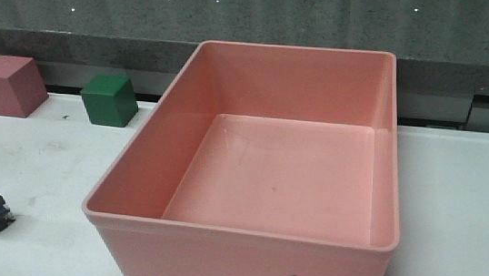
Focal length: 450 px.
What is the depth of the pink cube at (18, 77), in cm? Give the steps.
Physical size ≈ 8.1 cm
Edge pixels: (18, 56), (18, 116)
Size in pixels = 116 - 56 = 60 px
Depth = focal length * physical size / size in pixels = 450 * 8.1 / 60 = 60.8 cm
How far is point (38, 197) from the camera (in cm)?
50.9
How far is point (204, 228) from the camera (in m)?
0.33
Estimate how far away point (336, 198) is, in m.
0.50
